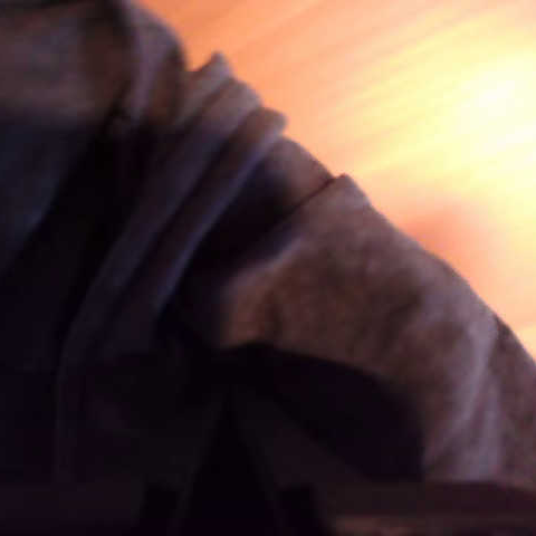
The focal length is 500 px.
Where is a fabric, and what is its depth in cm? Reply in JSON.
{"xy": [88, 220], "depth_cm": 12.5}
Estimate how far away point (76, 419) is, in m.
0.123
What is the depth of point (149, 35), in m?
0.117
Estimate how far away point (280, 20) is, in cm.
11.0
